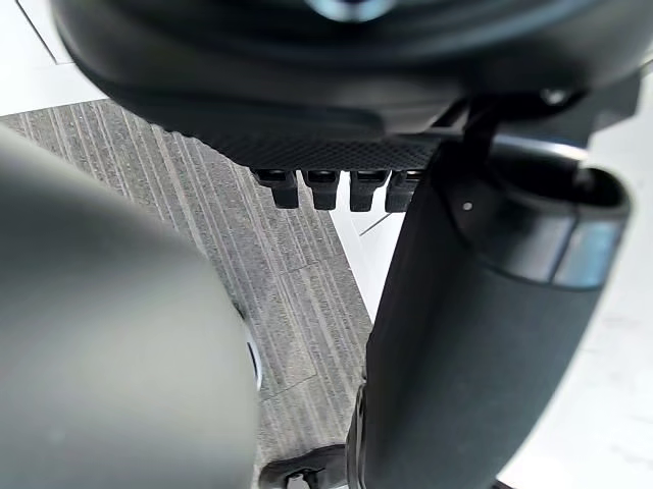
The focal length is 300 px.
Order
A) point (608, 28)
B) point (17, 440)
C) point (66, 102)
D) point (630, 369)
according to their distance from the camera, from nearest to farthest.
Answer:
1. point (608, 28)
2. point (17, 440)
3. point (630, 369)
4. point (66, 102)

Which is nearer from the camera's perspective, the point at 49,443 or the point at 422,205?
the point at 422,205

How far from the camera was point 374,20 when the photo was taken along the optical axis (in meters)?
0.038

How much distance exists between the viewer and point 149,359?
0.126 metres

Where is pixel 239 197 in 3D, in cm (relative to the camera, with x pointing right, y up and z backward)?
(-20.7, 12.5, -61.7)

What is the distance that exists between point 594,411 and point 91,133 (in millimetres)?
825

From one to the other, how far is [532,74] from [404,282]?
3.6cm

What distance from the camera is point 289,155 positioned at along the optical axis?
7.5cm

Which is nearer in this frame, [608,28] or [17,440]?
[608,28]

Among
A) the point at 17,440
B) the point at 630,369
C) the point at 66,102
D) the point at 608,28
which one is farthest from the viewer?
the point at 66,102

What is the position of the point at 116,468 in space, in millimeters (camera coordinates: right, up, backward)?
(-66, -61, -88)

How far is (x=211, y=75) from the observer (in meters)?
0.045

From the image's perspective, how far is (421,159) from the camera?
0.237 ft

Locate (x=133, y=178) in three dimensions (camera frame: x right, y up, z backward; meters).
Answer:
(-0.384, 0.148, -0.563)

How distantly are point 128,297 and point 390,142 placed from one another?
143mm

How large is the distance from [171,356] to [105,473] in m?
0.063

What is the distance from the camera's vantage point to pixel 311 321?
61.9 centimetres

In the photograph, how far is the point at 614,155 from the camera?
7.96 inches

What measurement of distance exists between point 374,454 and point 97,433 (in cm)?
8.0

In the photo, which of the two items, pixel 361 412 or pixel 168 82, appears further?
pixel 361 412

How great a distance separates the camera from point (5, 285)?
0.092 metres

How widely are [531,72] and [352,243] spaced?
1.871 feet

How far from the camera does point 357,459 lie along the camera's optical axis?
0.073m
